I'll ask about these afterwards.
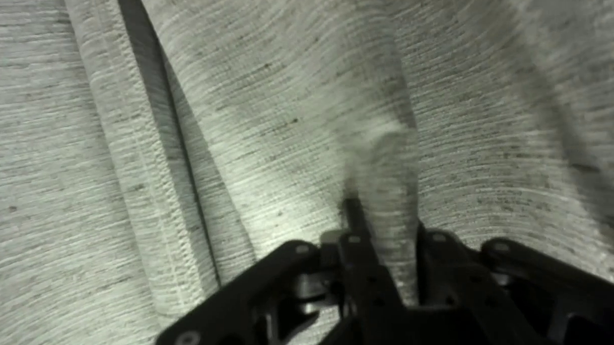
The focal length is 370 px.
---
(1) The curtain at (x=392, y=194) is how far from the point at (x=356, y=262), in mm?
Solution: 56 millimeters
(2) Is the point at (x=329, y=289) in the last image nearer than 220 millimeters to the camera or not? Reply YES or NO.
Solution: YES
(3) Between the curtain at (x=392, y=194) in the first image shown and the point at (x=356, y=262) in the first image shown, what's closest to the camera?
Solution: the point at (x=356, y=262) in the first image shown
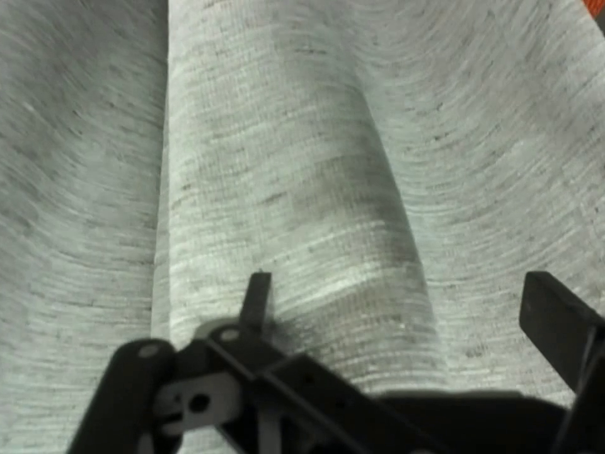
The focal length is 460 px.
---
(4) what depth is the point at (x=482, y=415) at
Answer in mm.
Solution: 89 millimeters
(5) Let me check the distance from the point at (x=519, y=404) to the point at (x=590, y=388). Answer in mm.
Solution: 13 millimeters
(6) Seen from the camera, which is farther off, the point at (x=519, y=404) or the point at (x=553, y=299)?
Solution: the point at (x=553, y=299)
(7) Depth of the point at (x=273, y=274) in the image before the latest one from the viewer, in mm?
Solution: 107 millimeters
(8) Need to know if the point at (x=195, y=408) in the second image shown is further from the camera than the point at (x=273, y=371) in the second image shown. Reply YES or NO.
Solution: YES
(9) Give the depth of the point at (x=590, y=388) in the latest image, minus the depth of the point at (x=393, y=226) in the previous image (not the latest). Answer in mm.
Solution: -65 millimeters
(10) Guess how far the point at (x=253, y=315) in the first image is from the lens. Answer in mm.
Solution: 94 millimeters
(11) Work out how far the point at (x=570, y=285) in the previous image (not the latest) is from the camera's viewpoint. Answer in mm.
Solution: 101 millimeters
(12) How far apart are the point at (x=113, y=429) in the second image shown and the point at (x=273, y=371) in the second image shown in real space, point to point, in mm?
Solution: 31 millimeters
